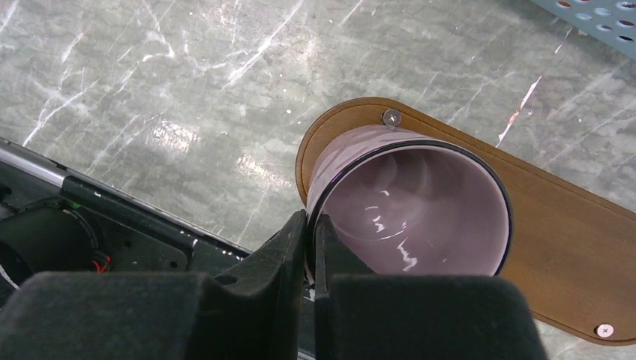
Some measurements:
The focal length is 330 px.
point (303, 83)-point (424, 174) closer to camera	point (424, 174)
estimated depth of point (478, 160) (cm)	13.4
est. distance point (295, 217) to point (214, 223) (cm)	15.4
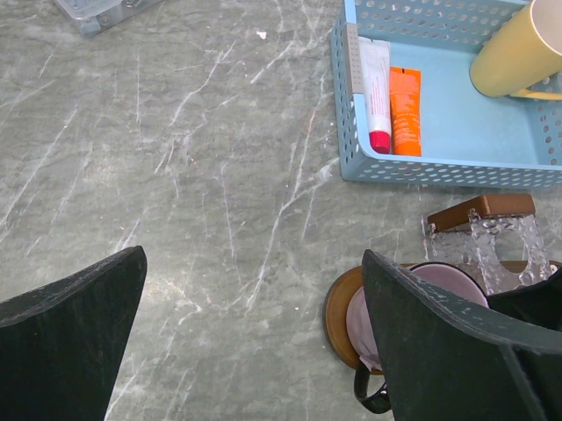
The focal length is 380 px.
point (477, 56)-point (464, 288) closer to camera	point (464, 288)
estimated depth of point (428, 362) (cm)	8.9
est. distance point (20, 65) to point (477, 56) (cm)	53.2
